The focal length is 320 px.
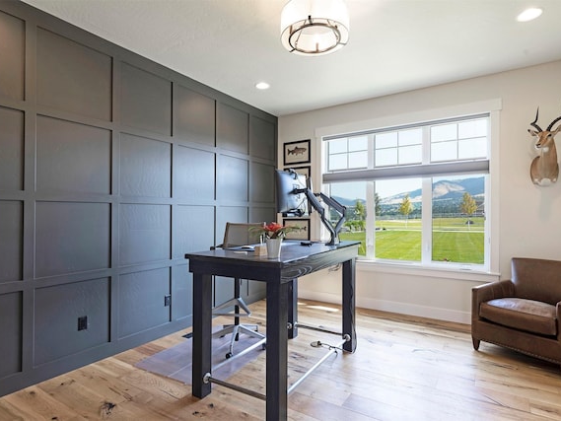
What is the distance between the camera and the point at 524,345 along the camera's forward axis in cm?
255

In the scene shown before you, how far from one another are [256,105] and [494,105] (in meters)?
2.89

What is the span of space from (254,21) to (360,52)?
1057 mm

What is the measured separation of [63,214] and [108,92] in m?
1.14

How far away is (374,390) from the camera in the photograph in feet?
7.37

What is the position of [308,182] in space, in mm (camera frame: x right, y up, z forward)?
(256, 252, 2936)

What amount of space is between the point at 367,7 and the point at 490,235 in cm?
267

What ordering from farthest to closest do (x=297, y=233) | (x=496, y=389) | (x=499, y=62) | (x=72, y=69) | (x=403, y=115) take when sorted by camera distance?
(x=297, y=233) → (x=403, y=115) → (x=499, y=62) → (x=72, y=69) → (x=496, y=389)

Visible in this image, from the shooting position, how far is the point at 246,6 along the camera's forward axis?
2330mm

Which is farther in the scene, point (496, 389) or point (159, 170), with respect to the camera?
point (159, 170)

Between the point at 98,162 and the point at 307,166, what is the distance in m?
2.76

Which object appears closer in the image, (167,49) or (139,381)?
(139,381)

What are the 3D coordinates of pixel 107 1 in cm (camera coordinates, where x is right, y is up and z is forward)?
(-123, 149, 232)

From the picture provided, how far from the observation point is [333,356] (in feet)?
9.21

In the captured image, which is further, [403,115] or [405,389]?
[403,115]

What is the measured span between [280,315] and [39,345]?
74.2 inches

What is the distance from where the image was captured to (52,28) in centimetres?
250

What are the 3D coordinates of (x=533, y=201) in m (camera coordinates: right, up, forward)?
(2.59, 0.09, 3.21)

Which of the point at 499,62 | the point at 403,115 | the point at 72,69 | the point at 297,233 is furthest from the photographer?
the point at 297,233

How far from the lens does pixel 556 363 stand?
2389 millimetres

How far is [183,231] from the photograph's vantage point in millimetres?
3559

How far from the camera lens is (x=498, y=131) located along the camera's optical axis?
3.39 metres

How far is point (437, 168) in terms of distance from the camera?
12.3 ft
